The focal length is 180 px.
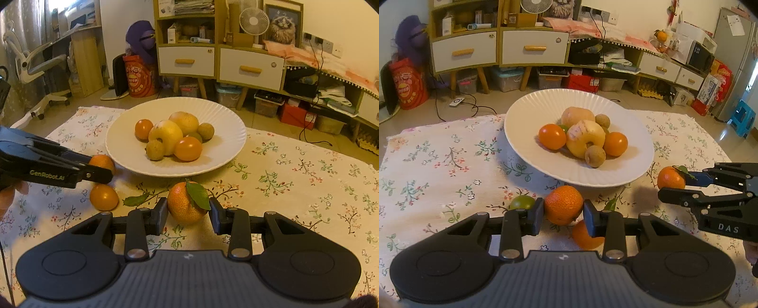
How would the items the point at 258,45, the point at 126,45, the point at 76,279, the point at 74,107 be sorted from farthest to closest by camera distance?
the point at 74,107 → the point at 126,45 → the point at 258,45 → the point at 76,279

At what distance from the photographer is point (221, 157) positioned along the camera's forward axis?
0.22m

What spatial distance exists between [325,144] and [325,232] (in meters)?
0.93

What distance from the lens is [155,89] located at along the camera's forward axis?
129.0 centimetres

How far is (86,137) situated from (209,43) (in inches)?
35.17

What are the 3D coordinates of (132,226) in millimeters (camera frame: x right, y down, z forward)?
(-26, 31, 77)

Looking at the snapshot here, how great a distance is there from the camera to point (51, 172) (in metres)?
0.11

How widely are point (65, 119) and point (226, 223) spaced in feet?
5.04

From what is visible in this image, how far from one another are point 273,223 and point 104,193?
183mm

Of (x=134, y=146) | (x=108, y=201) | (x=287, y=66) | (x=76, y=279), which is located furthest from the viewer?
(x=287, y=66)

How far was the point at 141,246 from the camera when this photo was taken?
0.199 feet

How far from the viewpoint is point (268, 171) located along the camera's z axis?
0.23m

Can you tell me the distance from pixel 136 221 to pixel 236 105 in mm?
1111

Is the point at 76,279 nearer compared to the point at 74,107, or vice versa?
the point at 76,279

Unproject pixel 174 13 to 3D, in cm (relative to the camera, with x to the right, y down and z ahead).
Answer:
(-8.1, -88.2, 77.5)

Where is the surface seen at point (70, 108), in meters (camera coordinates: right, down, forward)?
(-1.070, -0.474, 1.303)

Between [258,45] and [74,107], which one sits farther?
[74,107]

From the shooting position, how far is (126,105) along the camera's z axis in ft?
3.93

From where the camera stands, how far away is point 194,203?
128 millimetres

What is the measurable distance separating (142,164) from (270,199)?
0.17 metres

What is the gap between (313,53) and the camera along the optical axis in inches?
26.46

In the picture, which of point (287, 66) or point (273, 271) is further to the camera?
point (287, 66)

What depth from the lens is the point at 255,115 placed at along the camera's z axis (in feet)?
3.36
